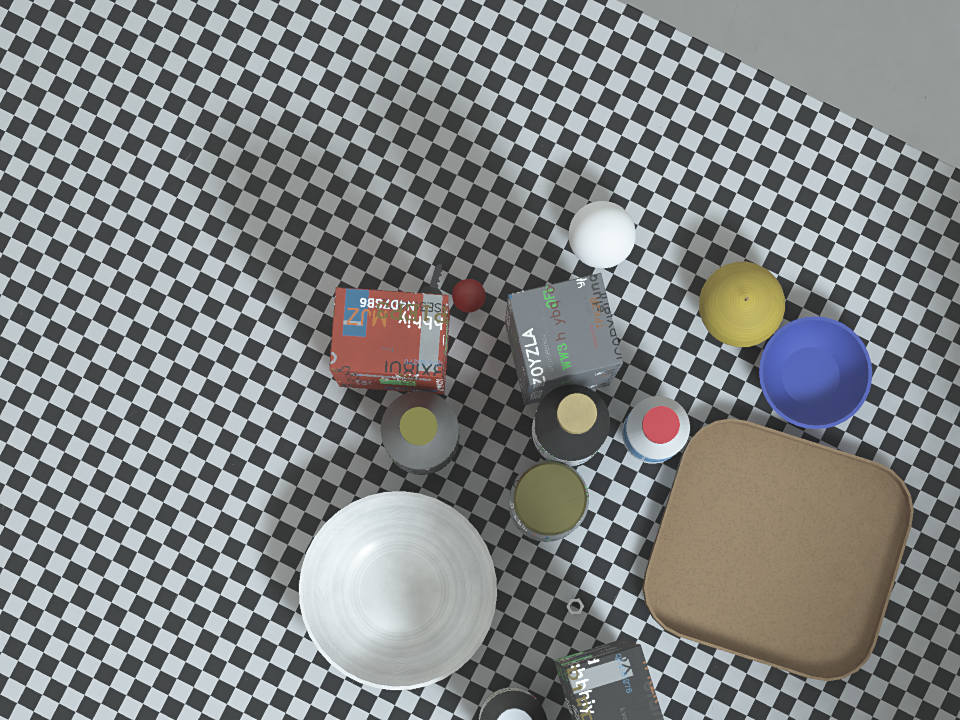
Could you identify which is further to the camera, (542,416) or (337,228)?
(337,228)

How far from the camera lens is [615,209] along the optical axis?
85.52 inches

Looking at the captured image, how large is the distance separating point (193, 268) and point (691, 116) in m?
0.446

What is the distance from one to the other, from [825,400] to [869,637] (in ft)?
0.666

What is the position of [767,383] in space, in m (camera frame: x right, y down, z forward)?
(0.242, 0.020, 2.185)

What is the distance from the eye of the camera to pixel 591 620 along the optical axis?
218.6 cm

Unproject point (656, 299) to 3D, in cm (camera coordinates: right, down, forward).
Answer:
(15.1, -5.2, 221.2)

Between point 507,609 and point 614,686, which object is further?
point 507,609

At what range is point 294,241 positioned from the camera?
2216 millimetres

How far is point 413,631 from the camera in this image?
85.84 inches

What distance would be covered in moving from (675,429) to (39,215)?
0.577 meters

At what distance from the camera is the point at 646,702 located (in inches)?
74.79

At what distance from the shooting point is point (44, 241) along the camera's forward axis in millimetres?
2216

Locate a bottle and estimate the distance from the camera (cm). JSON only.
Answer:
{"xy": [655, 429], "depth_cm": 209.7}

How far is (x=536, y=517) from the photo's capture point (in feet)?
6.838

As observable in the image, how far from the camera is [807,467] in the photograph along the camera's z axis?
7.205ft

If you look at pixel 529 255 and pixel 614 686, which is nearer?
pixel 614 686

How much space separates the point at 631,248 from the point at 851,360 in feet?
0.688
